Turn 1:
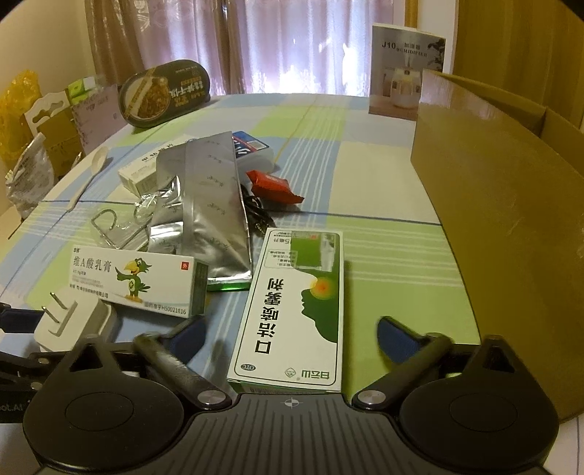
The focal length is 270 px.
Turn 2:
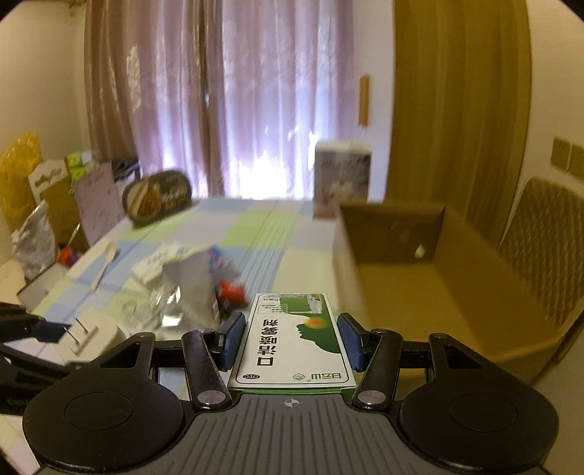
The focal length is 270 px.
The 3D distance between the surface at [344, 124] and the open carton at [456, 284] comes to 125.4 centimeters.
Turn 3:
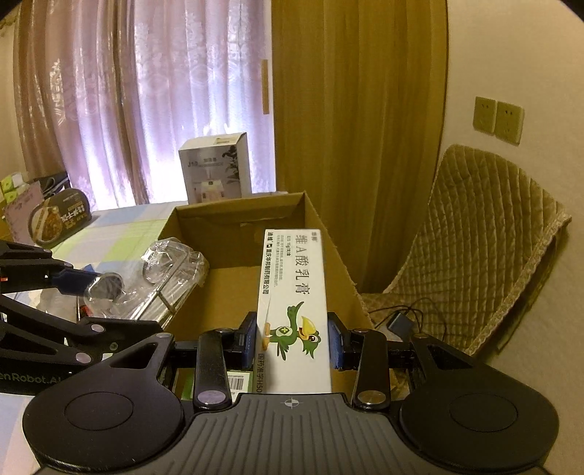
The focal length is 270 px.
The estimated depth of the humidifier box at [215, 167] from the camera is 55.6 centimeters.
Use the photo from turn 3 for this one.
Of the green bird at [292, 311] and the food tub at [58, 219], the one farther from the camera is the food tub.
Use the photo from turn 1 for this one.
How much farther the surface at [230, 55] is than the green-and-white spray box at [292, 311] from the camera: 98.7 centimeters.
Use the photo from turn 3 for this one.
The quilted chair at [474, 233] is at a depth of 53.3 centimeters.
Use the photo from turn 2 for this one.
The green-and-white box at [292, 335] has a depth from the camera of 11.7 centimeters.
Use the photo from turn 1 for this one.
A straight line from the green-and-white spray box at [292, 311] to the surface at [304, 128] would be 34.9 centimeters long.
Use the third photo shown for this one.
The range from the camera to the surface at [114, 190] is 144.8 centimeters.
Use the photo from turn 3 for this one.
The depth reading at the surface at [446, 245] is 64.1 centimeters.
